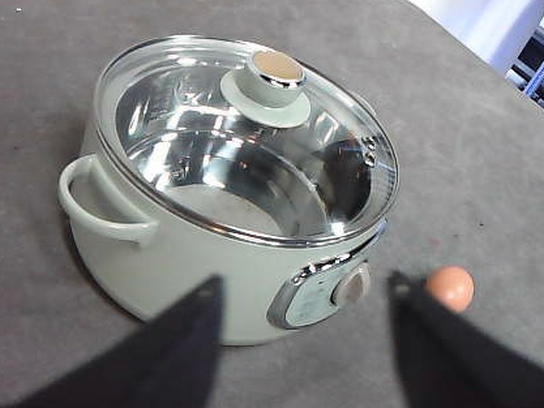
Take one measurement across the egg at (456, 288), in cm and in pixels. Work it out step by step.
Real span ≈ 4.3 cm
Edge pixels: (433, 271), (472, 300)
Span in pixels = √((472 − 433)² + (300 − 271)²) = 49 px
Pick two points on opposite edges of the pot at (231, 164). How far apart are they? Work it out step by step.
Real span ≈ 21.8 cm
Edge pixels: (82, 147), (380, 234)
Span in pixels = √((380 − 82)² + (234 − 147)²) = 310 px
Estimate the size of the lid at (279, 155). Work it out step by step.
Real span ≈ 23.2 cm
Edge pixels: (100, 80), (391, 202)
Span in pixels = √((391 − 100)² + (202 − 80)²) = 316 px
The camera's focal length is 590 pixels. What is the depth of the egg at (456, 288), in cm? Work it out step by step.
Depth = focal length × real span ÷ span in pixels = 590 × 4.3 ÷ 49 = 51.8 cm
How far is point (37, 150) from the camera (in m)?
0.543
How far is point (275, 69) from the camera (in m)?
0.415
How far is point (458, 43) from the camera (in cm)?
109.3
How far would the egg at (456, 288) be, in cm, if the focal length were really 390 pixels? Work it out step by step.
Depth = focal length × real span ÷ span in pixels = 390 × 4.3 ÷ 49 = 34.2 cm
